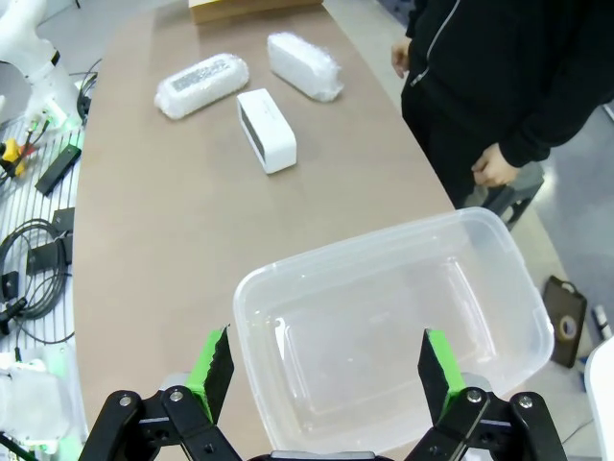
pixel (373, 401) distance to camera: 15.1 in.
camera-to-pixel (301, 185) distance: 20.4 in.
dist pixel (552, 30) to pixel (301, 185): 19.3 in.
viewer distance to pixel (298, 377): 15.7 in.
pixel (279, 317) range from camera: 16.8 in.
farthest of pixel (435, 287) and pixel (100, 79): Pixel (100, 79).
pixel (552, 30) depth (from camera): 15.1 in.
